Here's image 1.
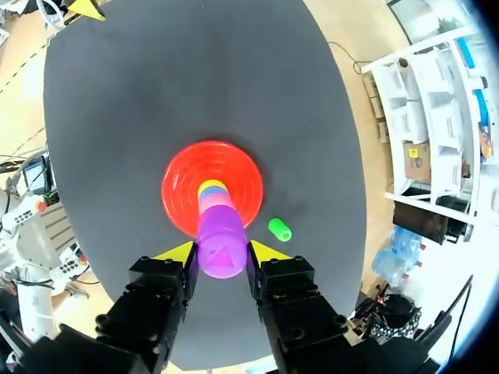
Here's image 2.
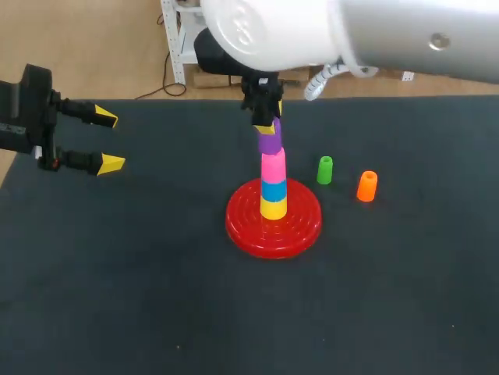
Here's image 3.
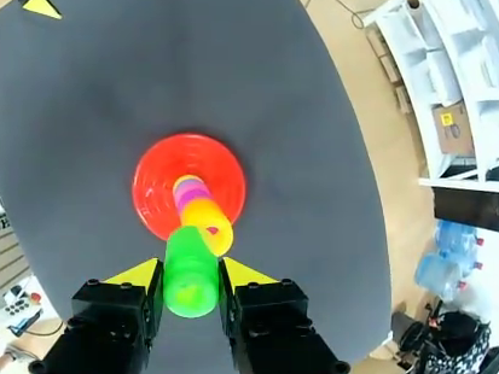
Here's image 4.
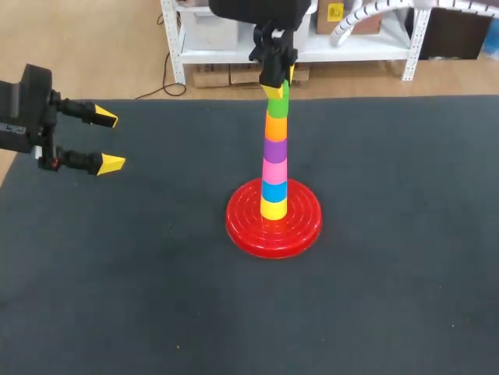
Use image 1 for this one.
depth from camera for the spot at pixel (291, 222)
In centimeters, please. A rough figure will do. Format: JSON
{"value_cm": 36}
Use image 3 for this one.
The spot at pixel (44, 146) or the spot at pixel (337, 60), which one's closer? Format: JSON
{"value": "spot at pixel (44, 146)"}
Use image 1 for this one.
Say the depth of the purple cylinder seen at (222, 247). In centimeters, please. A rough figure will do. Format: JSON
{"value_cm": 10}
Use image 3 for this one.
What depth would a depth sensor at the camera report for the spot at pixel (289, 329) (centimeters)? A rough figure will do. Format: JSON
{"value_cm": 7}
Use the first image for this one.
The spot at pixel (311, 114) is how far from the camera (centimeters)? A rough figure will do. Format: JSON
{"value_cm": 33}
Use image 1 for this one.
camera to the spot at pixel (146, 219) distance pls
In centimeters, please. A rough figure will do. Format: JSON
{"value_cm": 30}
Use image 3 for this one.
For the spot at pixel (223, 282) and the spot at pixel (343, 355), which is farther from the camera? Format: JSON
{"value": "spot at pixel (343, 355)"}
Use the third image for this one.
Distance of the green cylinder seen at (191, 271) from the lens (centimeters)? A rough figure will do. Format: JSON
{"value_cm": 10}
